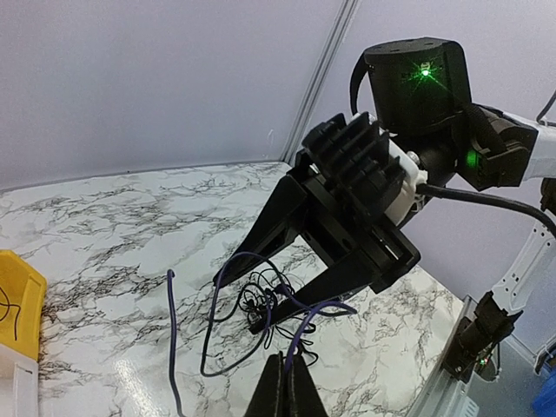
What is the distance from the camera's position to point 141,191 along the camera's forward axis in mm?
566

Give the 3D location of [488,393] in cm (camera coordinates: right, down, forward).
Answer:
(39.3, 34.2, 39.3)

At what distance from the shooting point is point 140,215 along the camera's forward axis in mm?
508

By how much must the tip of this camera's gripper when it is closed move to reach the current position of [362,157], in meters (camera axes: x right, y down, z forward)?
(0.040, -0.083, 0.055)

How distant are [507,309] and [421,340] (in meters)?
0.172

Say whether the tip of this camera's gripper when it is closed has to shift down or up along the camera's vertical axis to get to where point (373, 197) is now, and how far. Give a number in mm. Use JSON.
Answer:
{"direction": "up", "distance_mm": 62}

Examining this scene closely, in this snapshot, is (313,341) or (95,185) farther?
(95,185)

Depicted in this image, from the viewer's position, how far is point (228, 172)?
2.523 ft

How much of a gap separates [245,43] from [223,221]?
1.433 ft

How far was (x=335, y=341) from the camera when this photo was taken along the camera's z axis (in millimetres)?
421

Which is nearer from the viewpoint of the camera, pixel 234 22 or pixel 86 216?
pixel 86 216

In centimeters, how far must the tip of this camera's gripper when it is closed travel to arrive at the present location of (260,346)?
31.1

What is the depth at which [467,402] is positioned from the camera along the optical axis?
14.60 inches

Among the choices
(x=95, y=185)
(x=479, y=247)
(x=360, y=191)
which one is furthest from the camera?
(x=479, y=247)

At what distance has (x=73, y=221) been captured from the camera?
0.424 metres

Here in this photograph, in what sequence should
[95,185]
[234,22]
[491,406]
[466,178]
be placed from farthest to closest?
[234,22]
[95,185]
[491,406]
[466,178]

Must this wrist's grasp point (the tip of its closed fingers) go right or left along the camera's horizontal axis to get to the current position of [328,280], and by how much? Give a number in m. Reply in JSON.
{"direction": "right", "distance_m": 0.024}

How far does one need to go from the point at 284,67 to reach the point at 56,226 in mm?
690

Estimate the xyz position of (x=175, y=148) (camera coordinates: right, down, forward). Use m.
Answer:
(-0.271, -0.166, 0.688)

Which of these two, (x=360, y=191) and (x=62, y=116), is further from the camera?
(x=62, y=116)

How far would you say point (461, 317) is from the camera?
0.573m

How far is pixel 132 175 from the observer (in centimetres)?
60.3

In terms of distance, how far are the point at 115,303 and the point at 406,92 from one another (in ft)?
1.328

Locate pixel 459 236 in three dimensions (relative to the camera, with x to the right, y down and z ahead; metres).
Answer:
(0.460, 0.058, 0.673)

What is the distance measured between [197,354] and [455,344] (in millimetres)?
482

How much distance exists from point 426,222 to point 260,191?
1.495ft

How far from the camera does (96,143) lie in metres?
0.531
